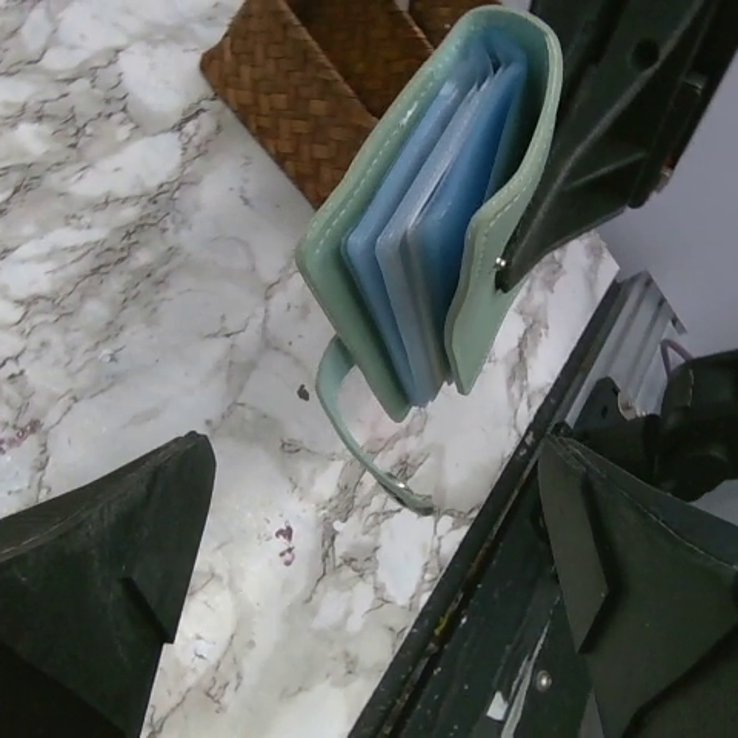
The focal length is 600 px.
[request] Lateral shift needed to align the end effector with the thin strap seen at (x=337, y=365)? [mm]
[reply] 12 mm left
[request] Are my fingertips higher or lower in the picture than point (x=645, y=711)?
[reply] higher
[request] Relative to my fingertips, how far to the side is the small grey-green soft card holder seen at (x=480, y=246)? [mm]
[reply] 23 mm right
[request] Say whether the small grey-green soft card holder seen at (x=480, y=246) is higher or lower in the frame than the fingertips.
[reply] higher
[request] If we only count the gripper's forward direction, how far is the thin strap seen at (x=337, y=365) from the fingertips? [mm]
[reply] 37 mm
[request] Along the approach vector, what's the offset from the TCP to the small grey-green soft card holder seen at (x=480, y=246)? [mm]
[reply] 21 mm
